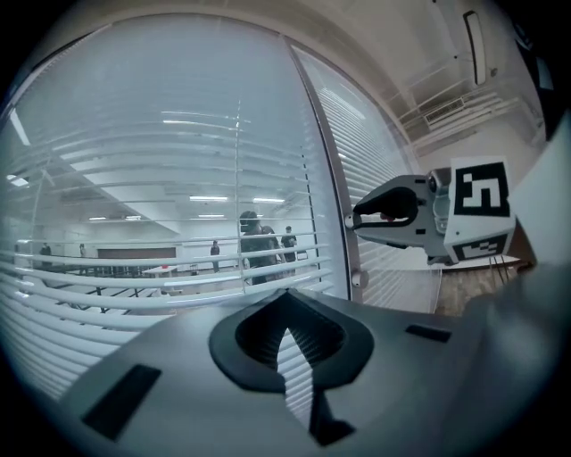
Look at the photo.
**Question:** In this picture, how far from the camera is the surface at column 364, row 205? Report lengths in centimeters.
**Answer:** Somewhere near 18.7 centimeters.

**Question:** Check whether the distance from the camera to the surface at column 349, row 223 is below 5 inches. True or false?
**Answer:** false

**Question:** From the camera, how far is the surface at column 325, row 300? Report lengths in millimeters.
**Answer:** 84 millimeters from the camera.

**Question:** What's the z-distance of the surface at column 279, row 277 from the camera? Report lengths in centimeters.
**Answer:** That's 16.3 centimeters.

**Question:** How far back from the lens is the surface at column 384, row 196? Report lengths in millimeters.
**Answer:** Depth: 166 millimeters.

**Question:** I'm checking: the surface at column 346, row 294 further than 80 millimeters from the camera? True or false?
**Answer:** true

